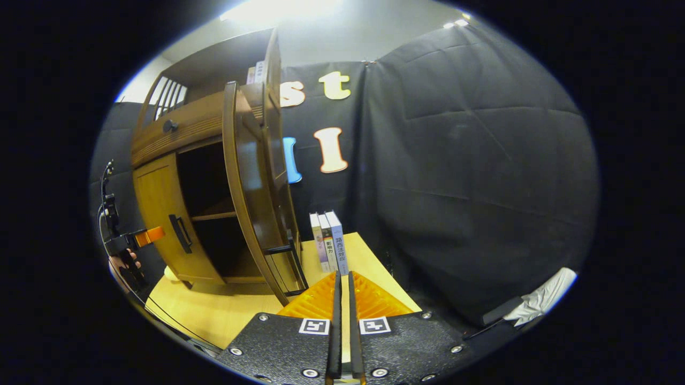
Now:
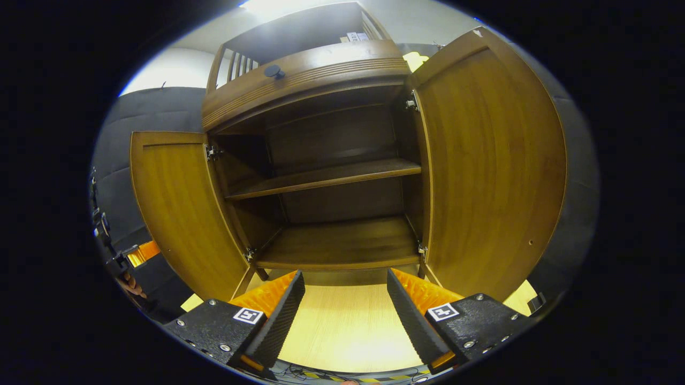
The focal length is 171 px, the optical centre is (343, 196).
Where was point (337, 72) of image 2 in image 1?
[208, 128]
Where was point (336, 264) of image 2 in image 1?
[225, 277]
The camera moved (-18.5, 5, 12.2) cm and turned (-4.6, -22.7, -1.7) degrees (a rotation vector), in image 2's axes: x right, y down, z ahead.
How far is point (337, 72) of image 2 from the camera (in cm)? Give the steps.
Same point in image 1: (208, 128)
Lens distortion: too large to triangulate
Depth ≈ 25.4 cm
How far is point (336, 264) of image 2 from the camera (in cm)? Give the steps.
Same point in image 1: (225, 277)
Lens distortion: too large to triangulate
Depth ≈ 41.3 cm
